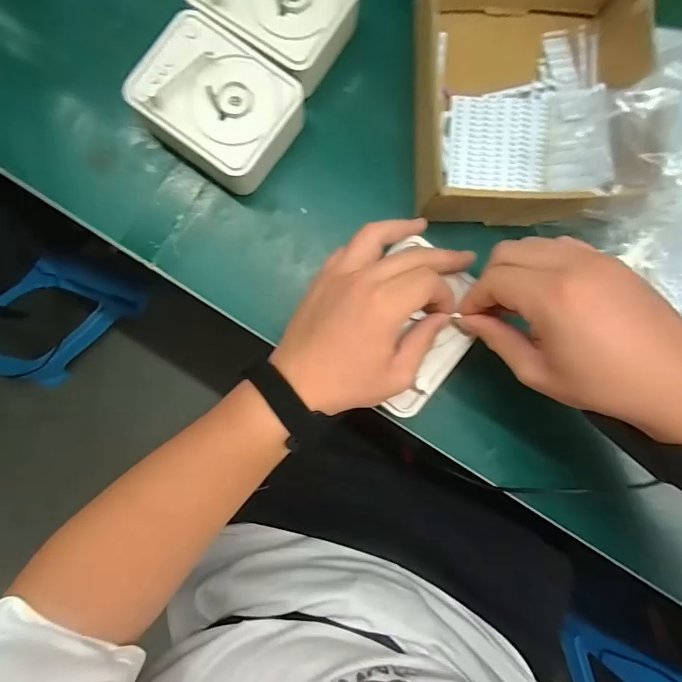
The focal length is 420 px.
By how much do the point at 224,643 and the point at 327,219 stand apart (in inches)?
14.73

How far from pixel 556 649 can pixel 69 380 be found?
3.655 ft

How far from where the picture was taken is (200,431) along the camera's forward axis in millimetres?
295

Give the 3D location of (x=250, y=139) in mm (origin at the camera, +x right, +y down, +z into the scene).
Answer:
(-76, -166, 343)

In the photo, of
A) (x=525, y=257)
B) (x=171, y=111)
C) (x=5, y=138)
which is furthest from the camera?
(x=5, y=138)

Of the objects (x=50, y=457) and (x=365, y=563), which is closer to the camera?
(x=365, y=563)

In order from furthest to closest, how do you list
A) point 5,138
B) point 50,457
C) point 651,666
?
point 50,457
point 651,666
point 5,138

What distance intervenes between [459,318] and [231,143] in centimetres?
23.1

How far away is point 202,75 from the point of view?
33.8 centimetres

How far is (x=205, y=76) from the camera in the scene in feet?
1.108

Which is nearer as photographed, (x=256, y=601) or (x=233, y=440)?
(x=233, y=440)

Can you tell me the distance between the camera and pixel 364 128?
394 millimetres

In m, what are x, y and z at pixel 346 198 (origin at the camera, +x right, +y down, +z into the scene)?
(0.003, -0.131, 0.390)

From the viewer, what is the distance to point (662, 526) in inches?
21.04

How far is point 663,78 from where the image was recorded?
33.2 centimetres

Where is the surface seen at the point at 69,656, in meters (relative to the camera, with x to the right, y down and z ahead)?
(-0.159, 0.184, 0.234)

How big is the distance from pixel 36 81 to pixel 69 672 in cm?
50.6

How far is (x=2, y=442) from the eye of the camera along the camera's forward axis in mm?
942

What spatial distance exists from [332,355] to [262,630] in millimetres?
252

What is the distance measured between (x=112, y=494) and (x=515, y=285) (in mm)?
308

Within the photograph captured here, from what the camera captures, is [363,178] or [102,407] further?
[102,407]

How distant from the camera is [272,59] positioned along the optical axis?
0.345 metres

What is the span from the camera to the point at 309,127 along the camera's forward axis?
1.272 feet
